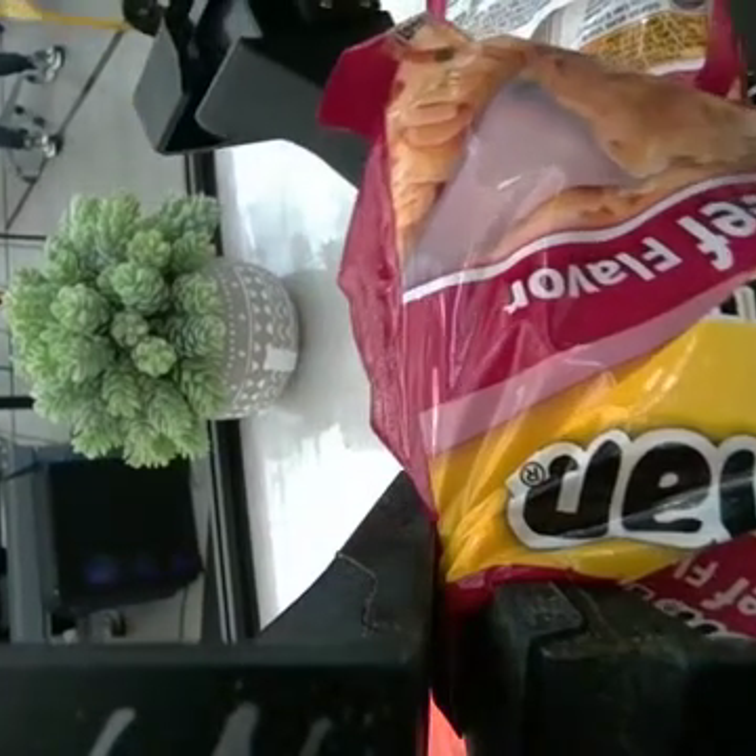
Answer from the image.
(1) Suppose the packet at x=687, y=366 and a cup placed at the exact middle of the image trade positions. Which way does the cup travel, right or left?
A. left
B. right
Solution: B
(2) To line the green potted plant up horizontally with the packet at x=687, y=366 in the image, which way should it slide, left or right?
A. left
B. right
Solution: B
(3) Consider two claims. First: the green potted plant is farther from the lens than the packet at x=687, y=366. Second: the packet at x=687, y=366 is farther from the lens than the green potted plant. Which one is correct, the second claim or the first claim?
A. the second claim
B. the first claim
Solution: B
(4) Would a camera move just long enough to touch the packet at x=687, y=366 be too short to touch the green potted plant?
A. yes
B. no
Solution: A
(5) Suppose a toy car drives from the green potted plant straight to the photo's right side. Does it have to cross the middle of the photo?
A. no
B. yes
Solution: B
